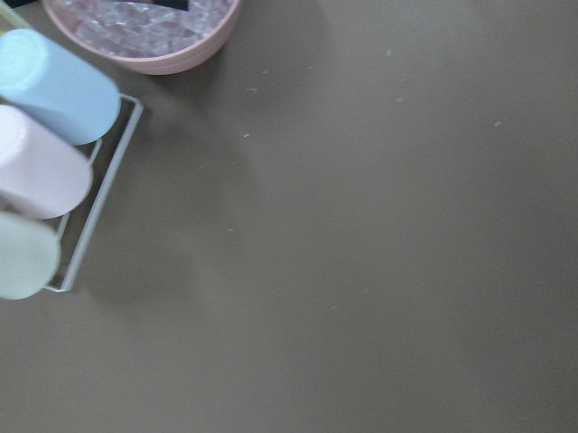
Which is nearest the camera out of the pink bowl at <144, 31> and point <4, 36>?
Point <4, 36>
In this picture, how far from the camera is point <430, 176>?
Roughly 46.7 cm
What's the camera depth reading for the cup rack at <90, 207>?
Roughly 45.3 cm
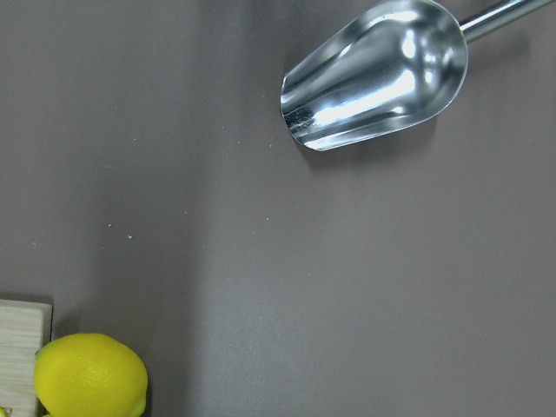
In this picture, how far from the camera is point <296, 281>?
Roughly 35.5 cm
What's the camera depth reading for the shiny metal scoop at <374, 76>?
Roughly 32.1 cm
